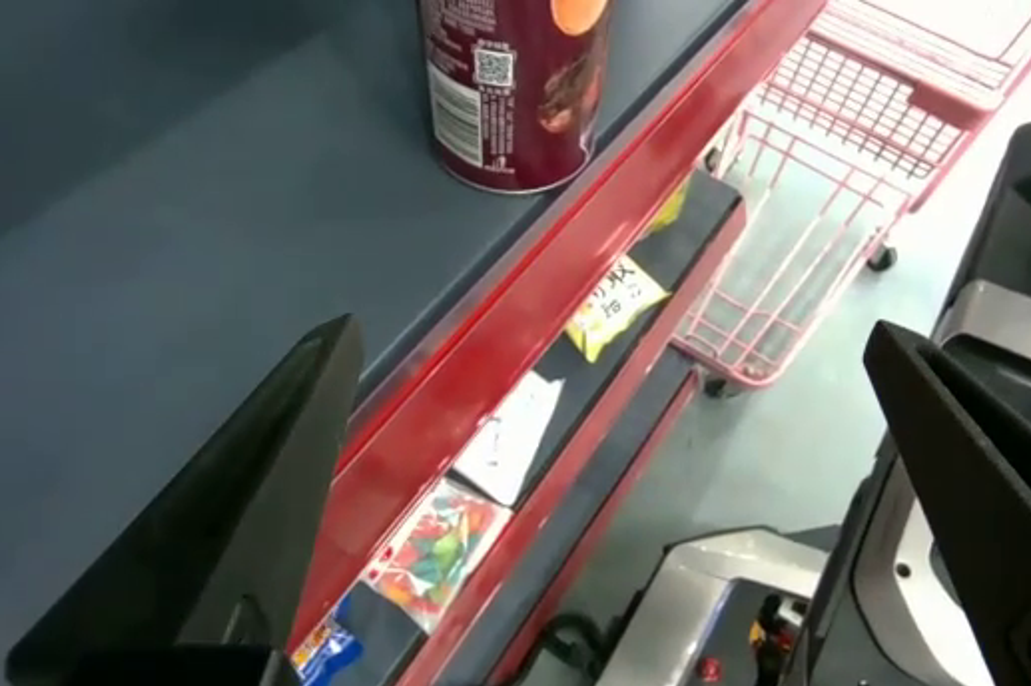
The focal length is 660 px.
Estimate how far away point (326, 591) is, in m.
0.203
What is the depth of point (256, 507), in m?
0.085
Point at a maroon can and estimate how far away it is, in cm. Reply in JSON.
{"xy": [515, 50], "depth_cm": 21.1}
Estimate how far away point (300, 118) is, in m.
0.265
